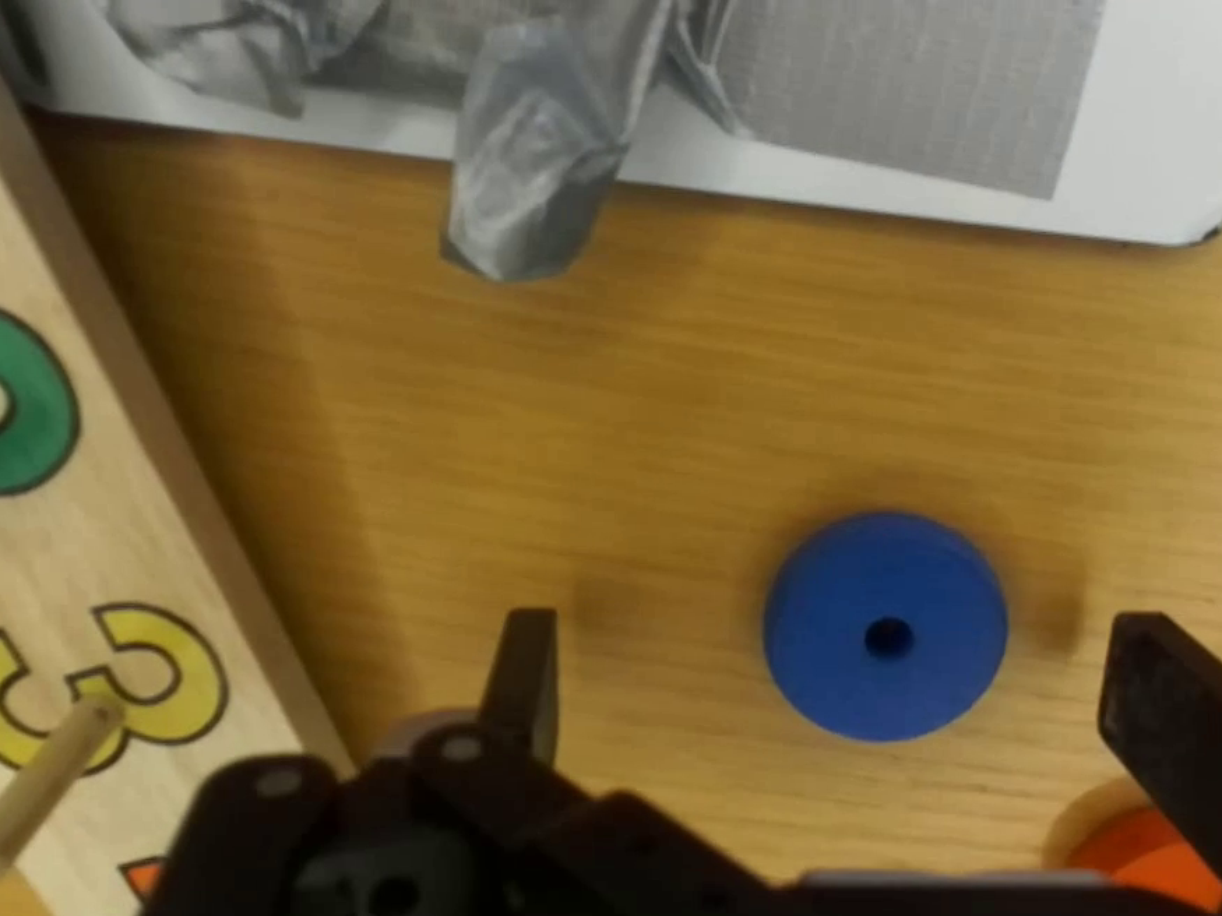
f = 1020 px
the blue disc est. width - 3.7 centimetres.
